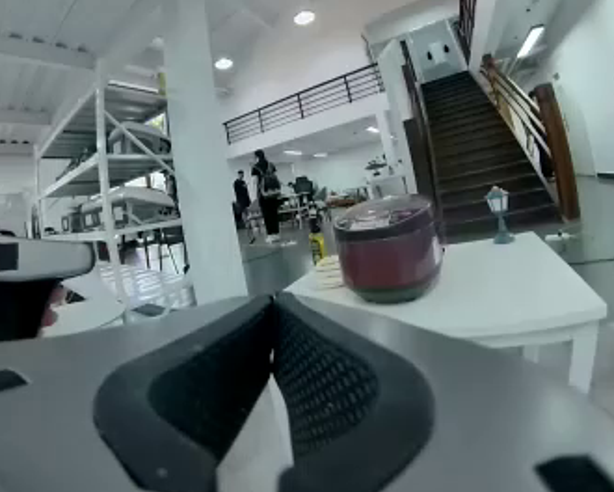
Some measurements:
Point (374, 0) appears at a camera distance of 5.453 meters.
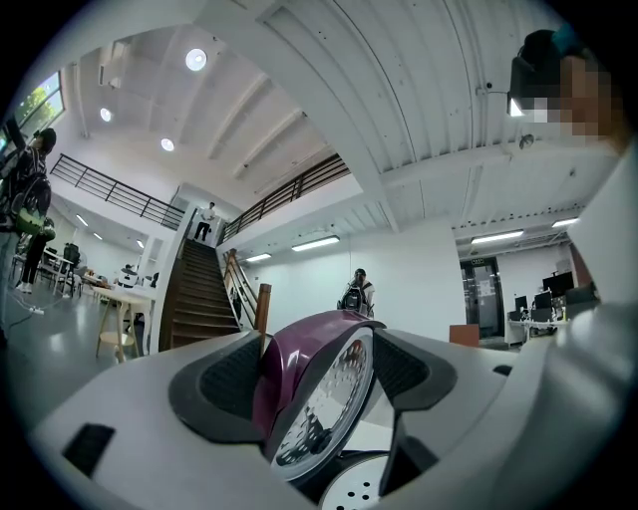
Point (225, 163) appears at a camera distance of 5.378 meters.
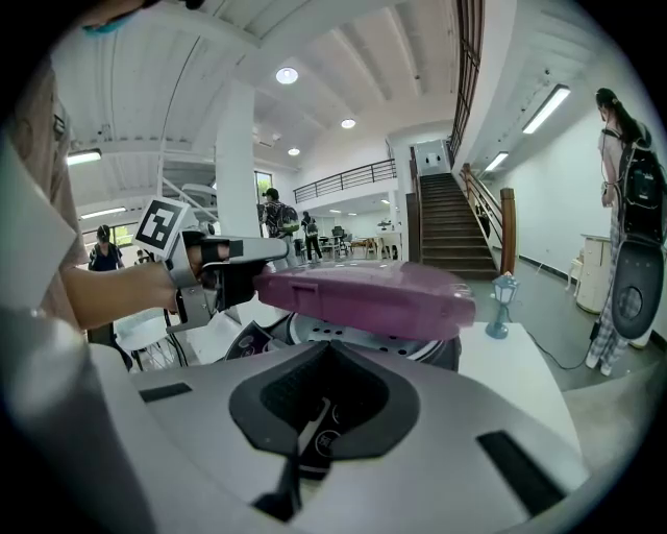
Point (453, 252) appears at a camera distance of 2.294 meters.
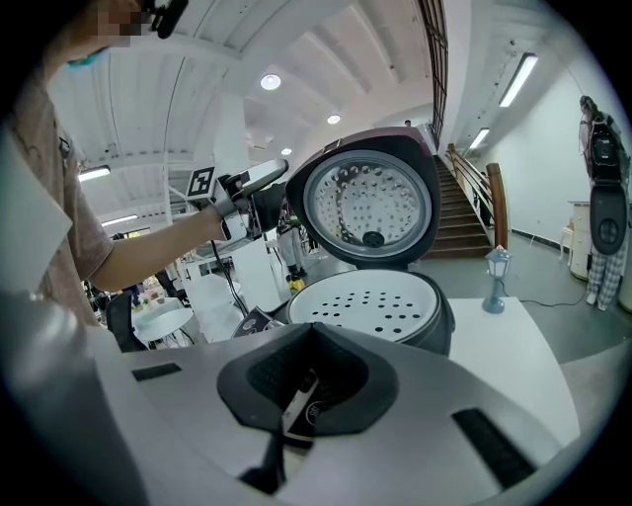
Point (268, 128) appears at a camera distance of 5.309 meters.
